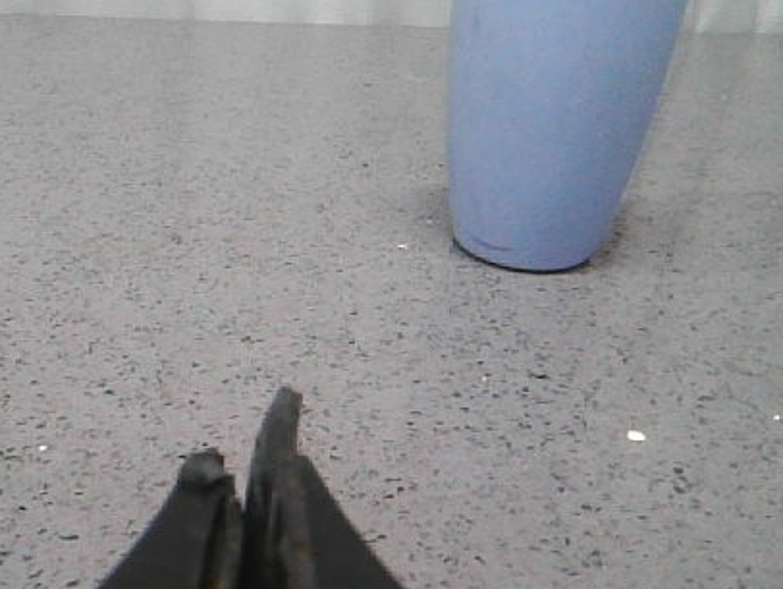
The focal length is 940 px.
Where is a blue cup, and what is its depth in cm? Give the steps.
Position in the image: (567, 103)
Endpoints: (448, 100), (654, 116)
Apparent span = √((654 − 448)² + (116 − 100)²) = 207 px
True span ≈ 7.0 cm
Distance from the camera = focal length × true span / apparent span = 940 × 7.0 / 207 = 31.8 cm
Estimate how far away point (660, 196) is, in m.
0.432
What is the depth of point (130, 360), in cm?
29.1
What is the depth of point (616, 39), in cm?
29.8
